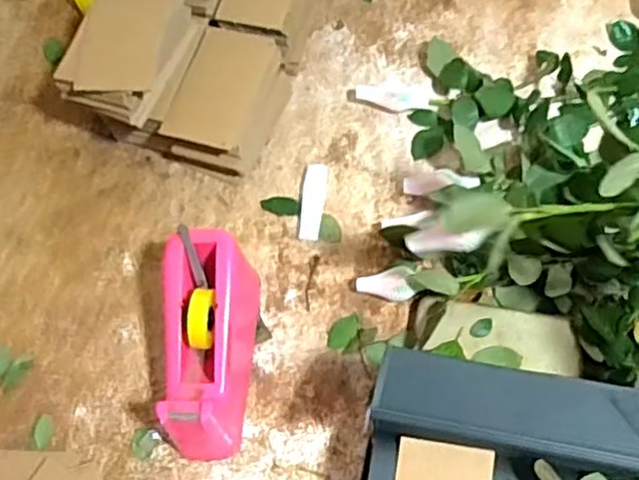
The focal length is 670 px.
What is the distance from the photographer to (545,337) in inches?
25.65

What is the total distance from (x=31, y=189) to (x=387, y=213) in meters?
0.41

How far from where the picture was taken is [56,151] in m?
0.82

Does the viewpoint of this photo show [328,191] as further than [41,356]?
Yes

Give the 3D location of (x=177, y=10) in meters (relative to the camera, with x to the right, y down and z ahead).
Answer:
(-0.145, -0.238, 0.746)

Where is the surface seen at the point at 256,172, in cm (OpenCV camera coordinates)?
(-6.9, -7.5, 78.9)

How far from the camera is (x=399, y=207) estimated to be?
758mm

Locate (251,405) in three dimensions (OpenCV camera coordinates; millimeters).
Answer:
(-66, 168, 665)

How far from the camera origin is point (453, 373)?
0.51m

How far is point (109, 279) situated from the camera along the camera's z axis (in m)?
0.74

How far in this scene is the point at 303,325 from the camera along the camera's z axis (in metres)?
0.70

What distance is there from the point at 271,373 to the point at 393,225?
0.20 m

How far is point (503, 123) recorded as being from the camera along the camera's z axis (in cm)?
79.7

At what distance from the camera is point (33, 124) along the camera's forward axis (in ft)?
2.74

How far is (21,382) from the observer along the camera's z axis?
2.251 feet

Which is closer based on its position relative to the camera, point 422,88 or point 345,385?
point 345,385

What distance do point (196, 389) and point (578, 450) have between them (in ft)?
1.09

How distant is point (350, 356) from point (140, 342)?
0.22 m

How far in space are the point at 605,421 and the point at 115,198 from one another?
57.2cm

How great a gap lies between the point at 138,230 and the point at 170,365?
204 millimetres

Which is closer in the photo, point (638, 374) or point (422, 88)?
point (638, 374)
